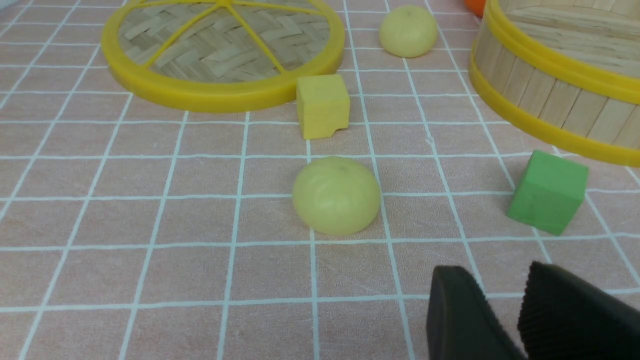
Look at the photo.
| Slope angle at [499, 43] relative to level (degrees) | 88° |
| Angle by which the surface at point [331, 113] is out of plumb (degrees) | 1° |
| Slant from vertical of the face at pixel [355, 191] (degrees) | 76° |
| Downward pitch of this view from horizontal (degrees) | 45° |
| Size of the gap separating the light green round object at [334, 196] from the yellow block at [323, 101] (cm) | 6 cm |
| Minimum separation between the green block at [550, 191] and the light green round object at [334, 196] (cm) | 9 cm |
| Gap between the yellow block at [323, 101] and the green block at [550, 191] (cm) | 13 cm |
